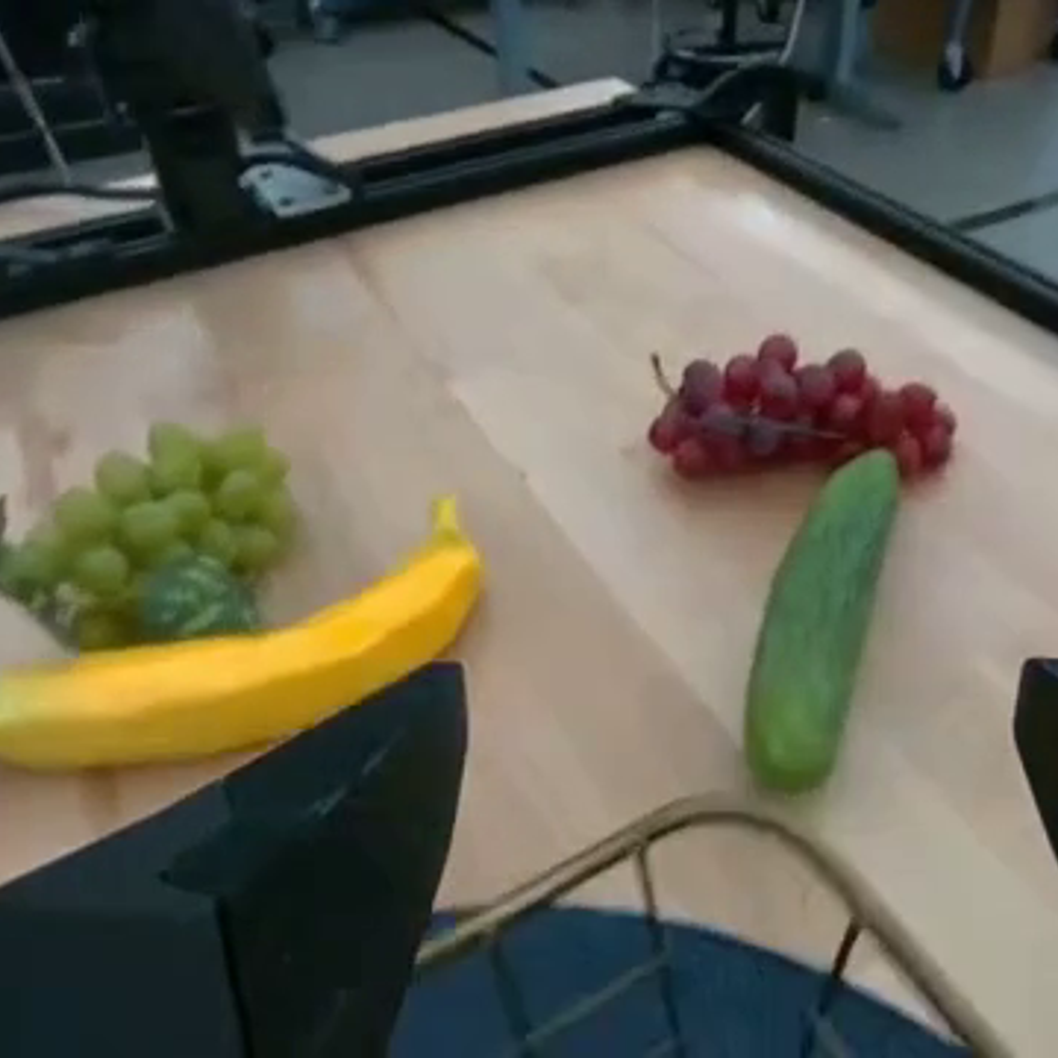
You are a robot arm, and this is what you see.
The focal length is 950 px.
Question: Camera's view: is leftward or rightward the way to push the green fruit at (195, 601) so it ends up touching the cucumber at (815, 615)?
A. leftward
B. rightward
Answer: B. rightward

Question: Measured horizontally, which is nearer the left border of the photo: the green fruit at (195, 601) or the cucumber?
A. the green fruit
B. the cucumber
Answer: A. the green fruit

